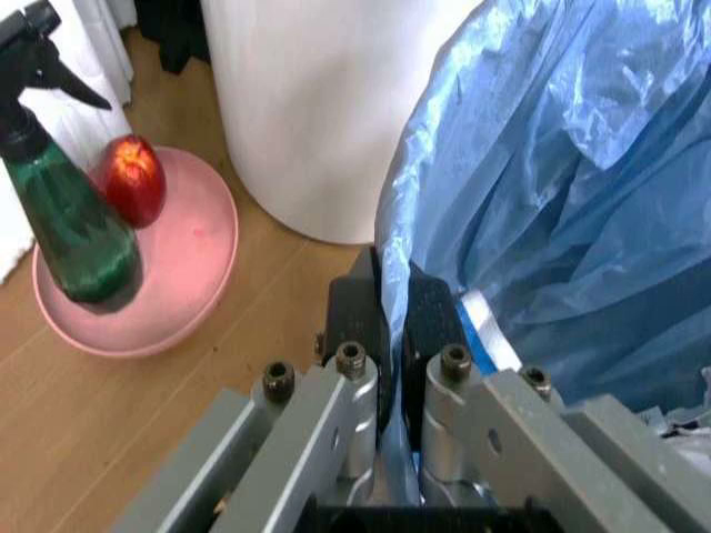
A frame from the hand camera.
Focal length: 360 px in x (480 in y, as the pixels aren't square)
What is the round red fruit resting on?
A pink plate
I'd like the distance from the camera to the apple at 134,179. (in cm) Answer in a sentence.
I'd say 39.6 cm.
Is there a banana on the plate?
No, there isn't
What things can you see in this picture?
There is a green spray bottle, a red fruit, a pink plate, a white rounded container, a blue plastic bag and a metal gripper.
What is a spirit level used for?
It is used to check whether a surface is perfectly horizontal or vertical.
